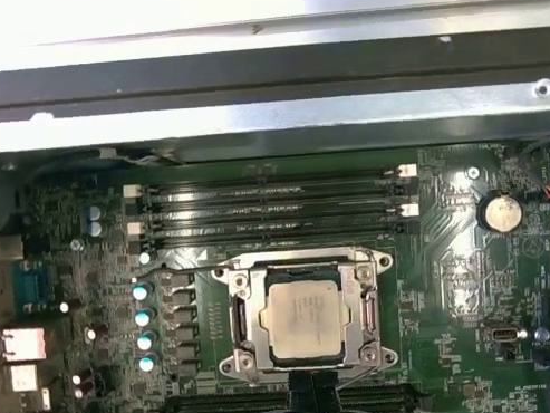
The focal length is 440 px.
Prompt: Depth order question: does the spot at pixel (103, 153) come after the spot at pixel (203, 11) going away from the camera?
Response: no

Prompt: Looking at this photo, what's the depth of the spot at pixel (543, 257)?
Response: 9.6 inches

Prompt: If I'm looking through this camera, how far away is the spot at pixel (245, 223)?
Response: 9.9 inches

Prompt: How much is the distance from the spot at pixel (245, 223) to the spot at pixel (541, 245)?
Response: 6.6 inches

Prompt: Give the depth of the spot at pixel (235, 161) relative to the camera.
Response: 9.9 inches

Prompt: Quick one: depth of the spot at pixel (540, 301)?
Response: 9.7 inches

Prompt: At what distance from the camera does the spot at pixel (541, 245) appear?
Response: 9.6 inches

